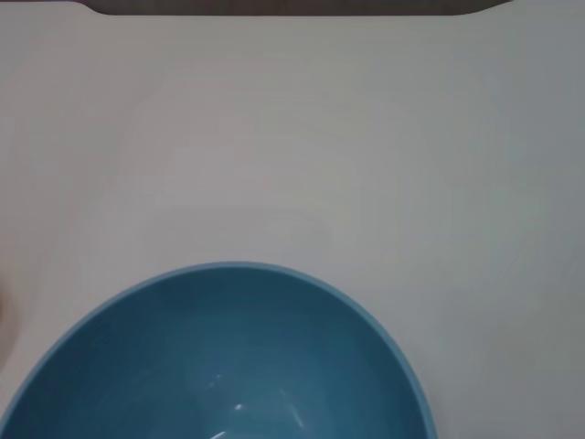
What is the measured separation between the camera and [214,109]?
0.41 metres

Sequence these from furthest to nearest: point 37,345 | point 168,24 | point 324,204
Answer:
point 168,24 → point 324,204 → point 37,345

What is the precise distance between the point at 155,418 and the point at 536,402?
16.2cm

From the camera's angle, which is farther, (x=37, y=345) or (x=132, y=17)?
(x=132, y=17)

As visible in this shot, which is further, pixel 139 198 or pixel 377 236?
pixel 139 198

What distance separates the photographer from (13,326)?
0.988 ft

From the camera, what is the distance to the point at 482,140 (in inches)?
13.68

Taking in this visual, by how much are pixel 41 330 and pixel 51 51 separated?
29.2cm

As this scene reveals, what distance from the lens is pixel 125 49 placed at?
474 mm

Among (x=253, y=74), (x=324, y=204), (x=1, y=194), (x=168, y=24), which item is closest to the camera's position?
(x=324, y=204)

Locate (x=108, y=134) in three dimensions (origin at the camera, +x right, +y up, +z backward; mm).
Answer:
(-137, 62, -401)

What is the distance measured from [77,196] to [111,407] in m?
0.18

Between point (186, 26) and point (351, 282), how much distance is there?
307 mm

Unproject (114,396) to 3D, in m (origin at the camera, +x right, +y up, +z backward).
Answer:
(-0.075, -0.072, -0.228)

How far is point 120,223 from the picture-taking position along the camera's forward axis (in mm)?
342

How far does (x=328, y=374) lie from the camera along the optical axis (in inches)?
9.22

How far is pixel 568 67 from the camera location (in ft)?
1.26

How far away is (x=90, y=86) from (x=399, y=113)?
24.8 cm

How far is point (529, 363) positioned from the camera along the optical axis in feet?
0.82

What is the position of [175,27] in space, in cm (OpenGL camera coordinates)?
(-10.7, 16.9, -48.7)

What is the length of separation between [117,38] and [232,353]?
351 mm

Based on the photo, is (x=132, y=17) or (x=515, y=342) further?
(x=132, y=17)

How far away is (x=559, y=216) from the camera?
0.992ft
